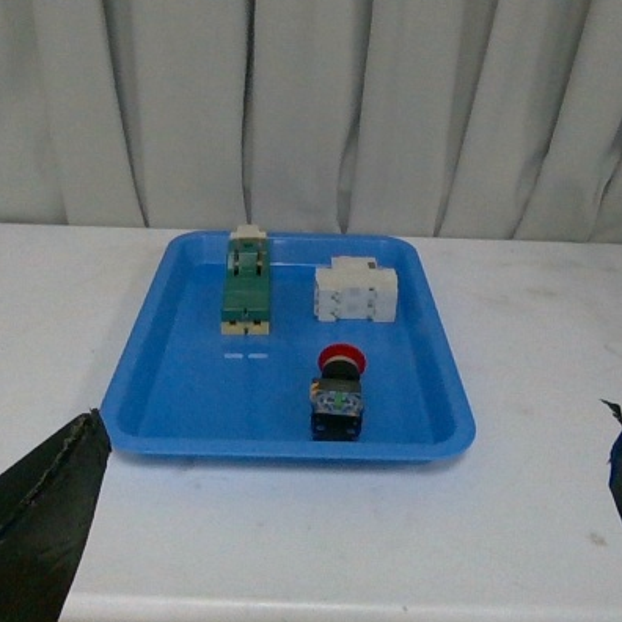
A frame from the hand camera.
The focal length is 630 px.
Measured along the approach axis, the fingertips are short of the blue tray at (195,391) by 0.32 m.
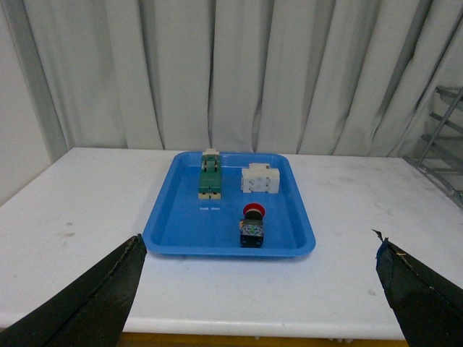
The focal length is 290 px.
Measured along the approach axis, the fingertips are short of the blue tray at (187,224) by 0.32 m.
